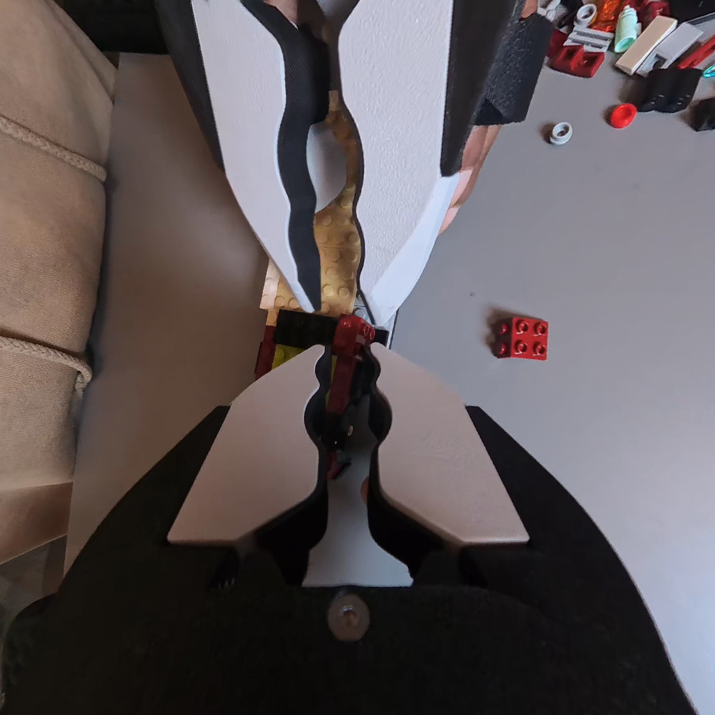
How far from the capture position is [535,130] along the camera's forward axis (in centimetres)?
15.5

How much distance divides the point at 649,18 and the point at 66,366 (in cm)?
32.6

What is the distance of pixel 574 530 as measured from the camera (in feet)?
0.21

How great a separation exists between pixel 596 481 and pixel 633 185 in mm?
114

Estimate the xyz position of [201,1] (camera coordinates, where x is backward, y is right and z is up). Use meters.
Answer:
(-0.094, -0.040, 0.092)

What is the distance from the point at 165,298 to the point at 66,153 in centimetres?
9.7

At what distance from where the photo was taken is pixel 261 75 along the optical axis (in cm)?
9.7

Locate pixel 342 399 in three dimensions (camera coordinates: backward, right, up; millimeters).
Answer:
(-145, -6, -18)

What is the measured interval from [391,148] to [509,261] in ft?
0.27

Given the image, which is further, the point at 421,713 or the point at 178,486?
the point at 178,486

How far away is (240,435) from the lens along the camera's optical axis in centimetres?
8.5

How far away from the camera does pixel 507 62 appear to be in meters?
0.09

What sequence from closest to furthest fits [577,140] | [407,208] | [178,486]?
[178,486] < [407,208] < [577,140]

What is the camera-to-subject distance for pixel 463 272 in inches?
6.28

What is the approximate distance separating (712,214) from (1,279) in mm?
317

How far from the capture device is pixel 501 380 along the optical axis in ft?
0.49

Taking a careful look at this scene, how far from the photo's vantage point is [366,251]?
109 mm

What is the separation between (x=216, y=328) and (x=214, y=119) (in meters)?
0.12

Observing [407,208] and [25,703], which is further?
[407,208]

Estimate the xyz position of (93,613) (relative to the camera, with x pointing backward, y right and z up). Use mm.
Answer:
(-51, -40, -39)

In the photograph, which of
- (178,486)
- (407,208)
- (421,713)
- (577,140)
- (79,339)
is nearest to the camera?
(421,713)

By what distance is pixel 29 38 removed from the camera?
0.20 m

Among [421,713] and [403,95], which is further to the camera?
[403,95]
